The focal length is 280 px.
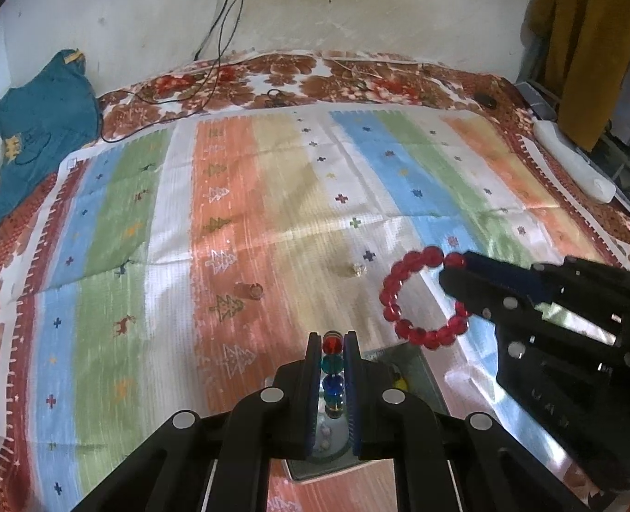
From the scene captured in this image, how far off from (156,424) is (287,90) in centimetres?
79.6

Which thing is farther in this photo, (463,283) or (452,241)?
(452,241)

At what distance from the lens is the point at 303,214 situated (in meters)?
0.409

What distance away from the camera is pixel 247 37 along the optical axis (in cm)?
70.8

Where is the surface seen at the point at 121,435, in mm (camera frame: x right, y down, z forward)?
(-210, 184, 203)

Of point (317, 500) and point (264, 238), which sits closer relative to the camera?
point (317, 500)

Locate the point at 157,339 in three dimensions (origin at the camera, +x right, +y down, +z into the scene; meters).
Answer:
(-0.182, 0.092, 0.280)

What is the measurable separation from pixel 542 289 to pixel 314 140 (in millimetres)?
519

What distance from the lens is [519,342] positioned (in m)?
0.082

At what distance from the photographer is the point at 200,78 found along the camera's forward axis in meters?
0.716

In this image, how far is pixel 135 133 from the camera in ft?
1.847

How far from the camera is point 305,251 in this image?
0.373 m

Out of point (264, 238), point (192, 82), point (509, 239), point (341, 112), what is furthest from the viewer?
point (192, 82)

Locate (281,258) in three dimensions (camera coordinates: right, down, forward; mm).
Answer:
(-44, 3, 365)

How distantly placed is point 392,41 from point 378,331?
1.014 meters

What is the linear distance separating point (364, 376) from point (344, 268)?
0.901 feet

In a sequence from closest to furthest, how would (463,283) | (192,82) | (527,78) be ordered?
(463,283) → (192,82) → (527,78)

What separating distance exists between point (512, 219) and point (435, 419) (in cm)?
54.0

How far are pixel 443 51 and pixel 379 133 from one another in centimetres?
67.9

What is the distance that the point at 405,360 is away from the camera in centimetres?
25.1

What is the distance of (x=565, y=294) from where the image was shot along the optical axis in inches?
3.95

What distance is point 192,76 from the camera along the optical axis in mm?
716

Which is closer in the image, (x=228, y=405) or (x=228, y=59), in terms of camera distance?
(x=228, y=405)
